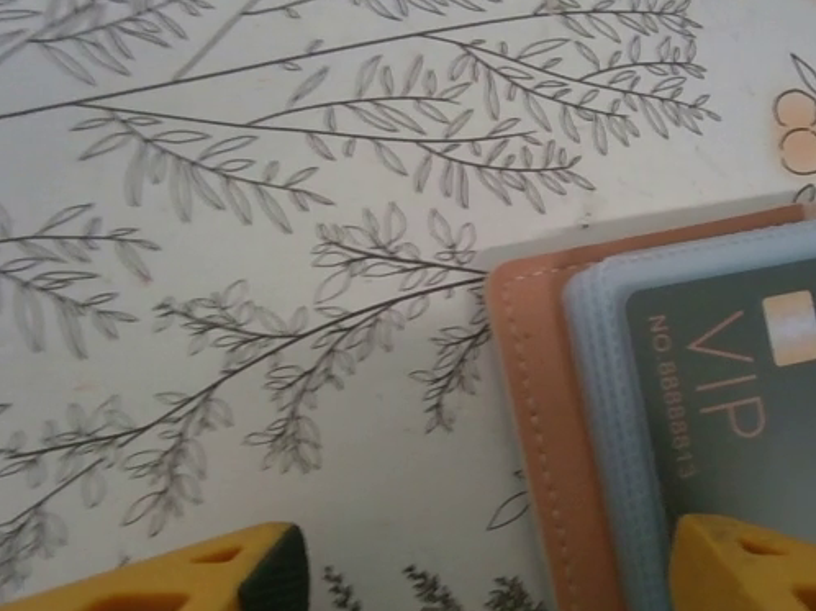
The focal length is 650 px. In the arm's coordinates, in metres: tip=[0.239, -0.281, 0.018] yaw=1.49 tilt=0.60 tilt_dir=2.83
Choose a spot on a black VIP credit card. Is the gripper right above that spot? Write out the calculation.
Black VIP credit card: pixel (810, 428)
Spot straight below the gripper: (477, 535)
Error right in the image: about 0.052 m
Error up in the image: about 0.016 m
Image right, in the arm's axes = (cos(yaw), sin(yaw)) = (cos(1.49), sin(1.49)) = (0.081, 0.997)
Image up, in the arm's axes = (-sin(yaw), cos(yaw)) = (-0.997, 0.081)
Move = error right * image right + error up * image up = 0.052 * (0.081, 0.997) + 0.016 * (-0.997, 0.081) = (-0.012, 0.053) m
Goal = tip + move = (0.239, -0.281) + (-0.012, 0.053) = (0.227, -0.228) m
Distance to move = sqrt((-0.012)^2 + 0.053^2) = 0.054 m
Lined up (within 0.02 m)? 0.054 >= 0.02, so no
